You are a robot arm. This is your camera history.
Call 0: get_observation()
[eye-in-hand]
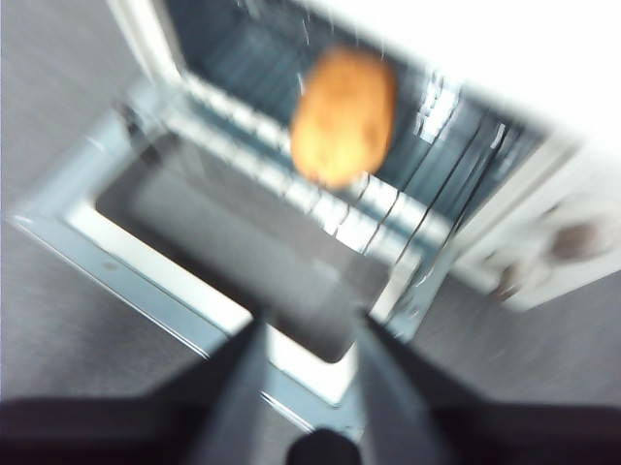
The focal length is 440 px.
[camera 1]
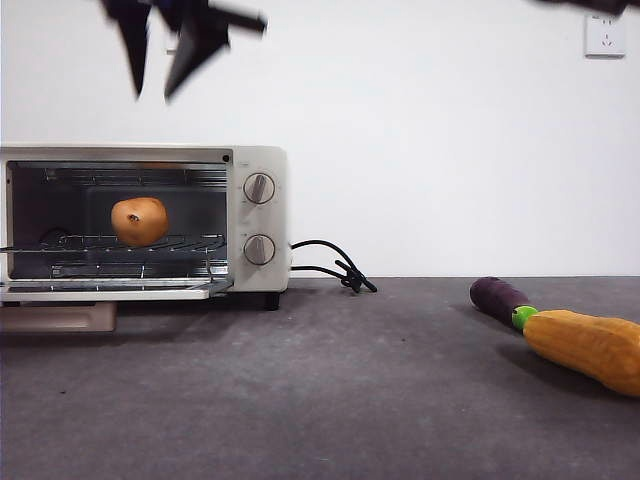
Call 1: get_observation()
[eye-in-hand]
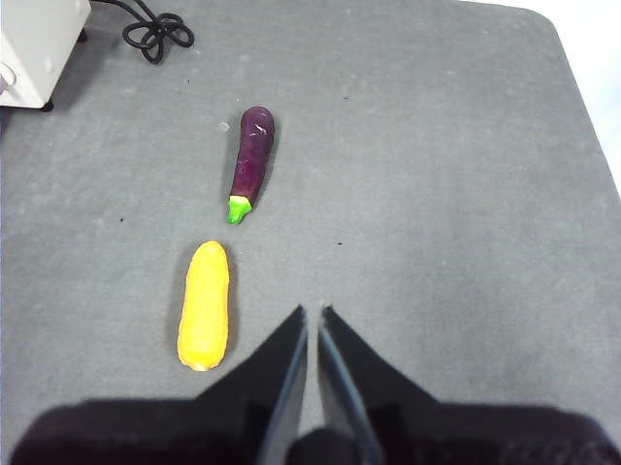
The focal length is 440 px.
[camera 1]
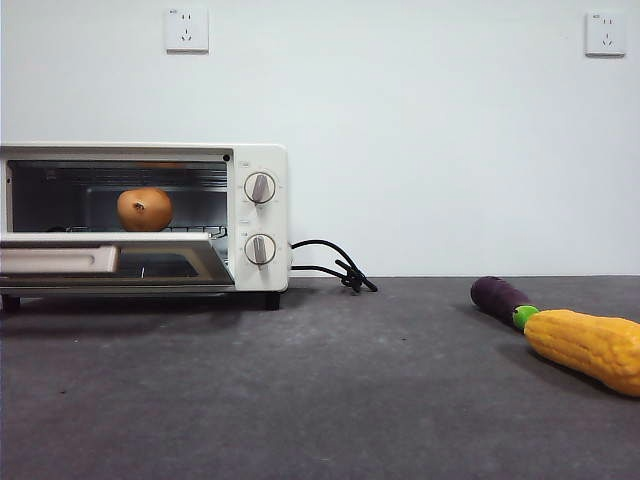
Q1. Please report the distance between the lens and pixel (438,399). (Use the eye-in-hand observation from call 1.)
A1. 0.431 m

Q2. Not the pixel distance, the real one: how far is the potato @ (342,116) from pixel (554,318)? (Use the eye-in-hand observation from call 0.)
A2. 0.239 m

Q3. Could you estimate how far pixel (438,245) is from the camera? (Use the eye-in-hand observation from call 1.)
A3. 0.522 m

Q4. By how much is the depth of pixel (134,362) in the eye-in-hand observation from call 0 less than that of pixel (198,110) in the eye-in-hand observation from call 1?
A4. 0.261 m

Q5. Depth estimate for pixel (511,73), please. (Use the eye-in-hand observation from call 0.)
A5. 0.178 m

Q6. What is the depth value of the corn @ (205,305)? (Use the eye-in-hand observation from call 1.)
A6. 0.407 m

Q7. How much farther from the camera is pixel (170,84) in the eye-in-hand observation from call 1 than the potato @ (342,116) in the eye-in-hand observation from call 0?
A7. 0.337 m

